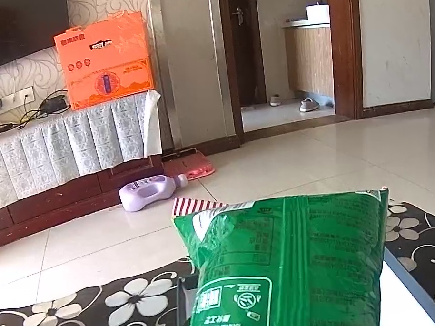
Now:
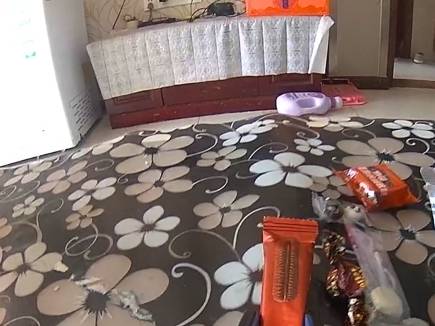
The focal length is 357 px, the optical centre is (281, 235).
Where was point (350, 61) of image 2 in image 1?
[193, 127]
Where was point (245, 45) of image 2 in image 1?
[76, 143]
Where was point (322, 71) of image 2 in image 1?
[159, 150]
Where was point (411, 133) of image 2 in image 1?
[135, 307]
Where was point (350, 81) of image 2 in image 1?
[198, 149]
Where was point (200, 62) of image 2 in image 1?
[36, 171]
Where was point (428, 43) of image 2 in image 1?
[282, 82]
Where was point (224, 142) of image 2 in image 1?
out of view
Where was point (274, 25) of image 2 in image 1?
[100, 114]
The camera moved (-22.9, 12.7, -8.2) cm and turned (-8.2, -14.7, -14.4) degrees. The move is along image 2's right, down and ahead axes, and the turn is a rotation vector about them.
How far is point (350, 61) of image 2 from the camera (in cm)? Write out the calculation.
Same point in image 1: (193, 127)
Lens distortion: too large to triangulate
Estimated depth ≈ 200.3 cm
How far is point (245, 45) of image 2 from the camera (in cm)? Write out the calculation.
Same point in image 1: (76, 143)
Lens distortion: too large to triangulate
Estimated depth ≈ 153.5 cm
